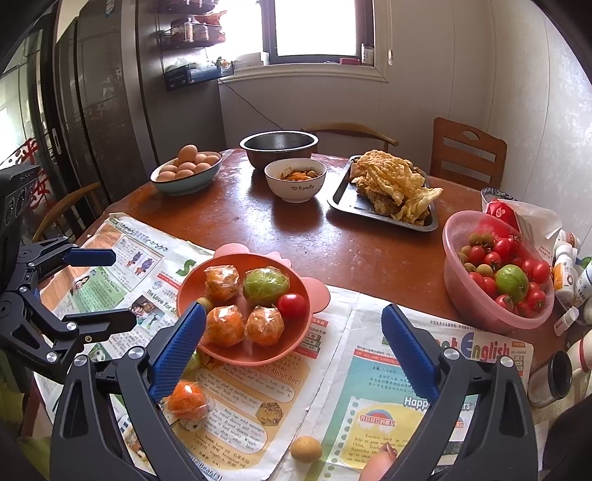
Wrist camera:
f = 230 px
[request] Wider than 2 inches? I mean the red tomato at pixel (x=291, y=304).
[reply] nope
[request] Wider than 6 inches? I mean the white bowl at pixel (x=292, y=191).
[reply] nope
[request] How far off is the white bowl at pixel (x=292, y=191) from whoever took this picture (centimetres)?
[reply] about 37.6 centimetres
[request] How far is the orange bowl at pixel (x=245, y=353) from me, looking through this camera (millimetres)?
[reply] about 203 millimetres
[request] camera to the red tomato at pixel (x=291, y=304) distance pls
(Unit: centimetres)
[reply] about 21.9 centimetres
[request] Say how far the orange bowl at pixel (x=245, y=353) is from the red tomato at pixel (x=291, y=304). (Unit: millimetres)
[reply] about 68 millimetres
